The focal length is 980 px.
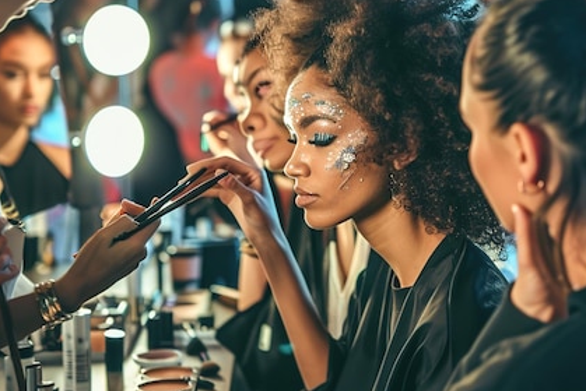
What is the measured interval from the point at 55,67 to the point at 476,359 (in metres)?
2.02

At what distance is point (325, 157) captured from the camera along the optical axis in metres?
1.37

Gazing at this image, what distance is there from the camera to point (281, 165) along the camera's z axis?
82.3 inches

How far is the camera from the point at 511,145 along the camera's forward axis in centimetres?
89

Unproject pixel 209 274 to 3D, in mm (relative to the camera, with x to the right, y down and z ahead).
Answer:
(-232, 218, 2728)

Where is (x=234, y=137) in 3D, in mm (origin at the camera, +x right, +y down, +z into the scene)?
(-138, -136, 2308)

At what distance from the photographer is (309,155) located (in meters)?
1.39

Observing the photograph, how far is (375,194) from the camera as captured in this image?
1374mm

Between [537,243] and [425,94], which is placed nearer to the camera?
[537,243]

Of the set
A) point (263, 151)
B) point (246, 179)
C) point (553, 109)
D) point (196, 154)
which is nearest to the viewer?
point (553, 109)

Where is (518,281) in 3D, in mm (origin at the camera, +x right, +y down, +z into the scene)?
(213, 81, 924)

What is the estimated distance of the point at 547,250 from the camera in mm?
913

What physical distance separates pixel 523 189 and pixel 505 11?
0.16m

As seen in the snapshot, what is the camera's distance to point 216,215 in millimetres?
3513

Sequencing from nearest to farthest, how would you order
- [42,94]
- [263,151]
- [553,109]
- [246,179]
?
[553,109]
[246,179]
[263,151]
[42,94]

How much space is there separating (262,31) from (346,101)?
1.11 ft

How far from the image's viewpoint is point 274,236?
1.68m

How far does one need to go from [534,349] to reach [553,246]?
0.12 m

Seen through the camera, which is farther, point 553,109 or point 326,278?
point 326,278

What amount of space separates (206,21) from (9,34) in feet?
5.39

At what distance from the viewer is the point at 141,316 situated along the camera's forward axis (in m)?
2.31

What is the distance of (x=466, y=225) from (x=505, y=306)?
0.41 m

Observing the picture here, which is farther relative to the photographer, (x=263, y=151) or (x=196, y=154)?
(x=196, y=154)
